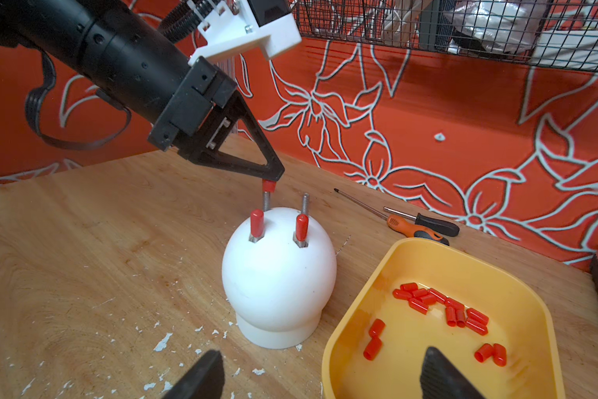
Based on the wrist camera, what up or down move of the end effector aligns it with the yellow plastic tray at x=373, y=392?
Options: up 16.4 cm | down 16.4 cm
down 16.4 cm
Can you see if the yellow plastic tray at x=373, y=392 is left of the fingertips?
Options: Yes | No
No
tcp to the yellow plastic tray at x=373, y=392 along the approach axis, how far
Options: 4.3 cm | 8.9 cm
8.9 cm
